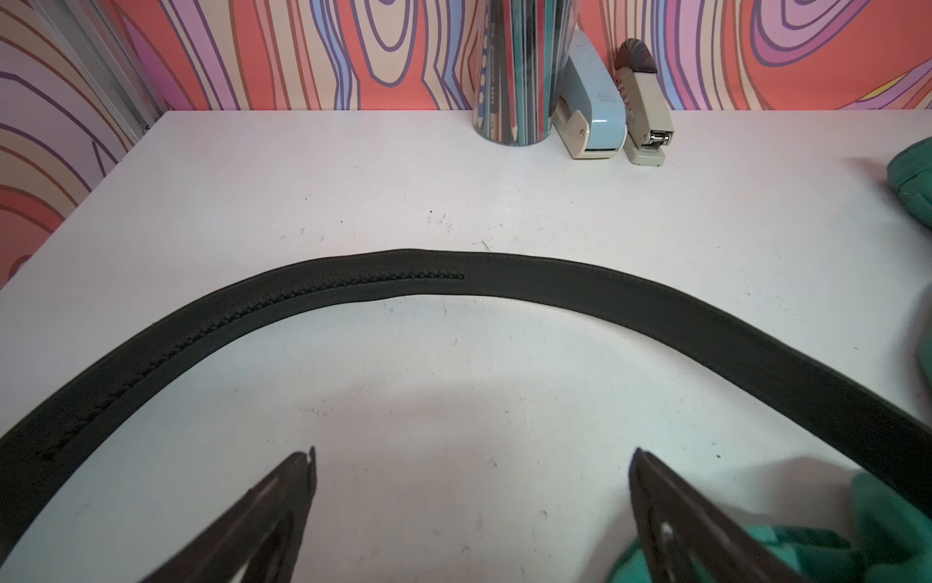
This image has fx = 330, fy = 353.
What's the move from fingertips to the beige stapler at (636, 67), per gripper axis? Answer in millimetres. -> 178 millimetres to the right, then 126 millimetres up, then 343 millimetres forward
lateral delta fingertips to the blue stapler at (590, 106)
Answer in millimetres. -> 110 millimetres to the right
Robot, how far forward along the approach axis is the strap at (846, 416) from your fingertips? Answer in millimetres. -> ~42 millimetres
How much more forward travel do the fingers need to be level with the blue stapler at (590, 106)? Answer in millimetres. -> ~267 millimetres
Identify whether the strap at (846, 416) is left or right of the gripper in the image. -> Right
